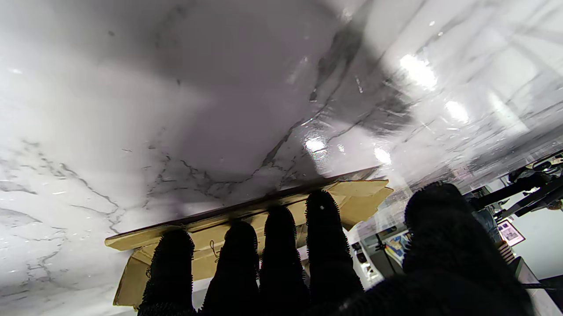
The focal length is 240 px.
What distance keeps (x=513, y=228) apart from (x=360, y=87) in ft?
17.722

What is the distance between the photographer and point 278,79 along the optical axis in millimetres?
73

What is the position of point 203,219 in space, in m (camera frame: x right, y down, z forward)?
(-0.040, 0.032, 0.132)

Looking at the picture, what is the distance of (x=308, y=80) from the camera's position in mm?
78

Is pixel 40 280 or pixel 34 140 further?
pixel 40 280

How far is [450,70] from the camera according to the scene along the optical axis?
10.2cm

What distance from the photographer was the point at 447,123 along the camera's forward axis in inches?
6.11

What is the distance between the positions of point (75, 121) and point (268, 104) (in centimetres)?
5.4

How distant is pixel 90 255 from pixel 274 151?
130 mm

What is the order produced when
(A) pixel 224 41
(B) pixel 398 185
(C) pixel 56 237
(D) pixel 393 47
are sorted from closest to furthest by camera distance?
(A) pixel 224 41, (D) pixel 393 47, (C) pixel 56 237, (B) pixel 398 185

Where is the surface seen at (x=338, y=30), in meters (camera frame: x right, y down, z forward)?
(0.017, -0.036, 0.065)

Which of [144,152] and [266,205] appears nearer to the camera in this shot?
[144,152]

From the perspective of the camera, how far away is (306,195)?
6.19 inches

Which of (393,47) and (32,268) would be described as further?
(32,268)

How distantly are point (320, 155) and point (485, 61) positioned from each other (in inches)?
3.33

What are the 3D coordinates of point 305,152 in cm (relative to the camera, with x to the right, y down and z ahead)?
(1.5, -0.4, 12.2)

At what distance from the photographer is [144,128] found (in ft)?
0.235

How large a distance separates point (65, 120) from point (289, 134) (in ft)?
0.236

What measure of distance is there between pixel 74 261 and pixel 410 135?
0.220 metres

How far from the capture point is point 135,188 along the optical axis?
3.82 inches

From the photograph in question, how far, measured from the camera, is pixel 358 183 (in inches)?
7.69

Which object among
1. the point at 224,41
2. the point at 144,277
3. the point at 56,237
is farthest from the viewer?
the point at 144,277

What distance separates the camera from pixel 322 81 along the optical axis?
3.17 inches
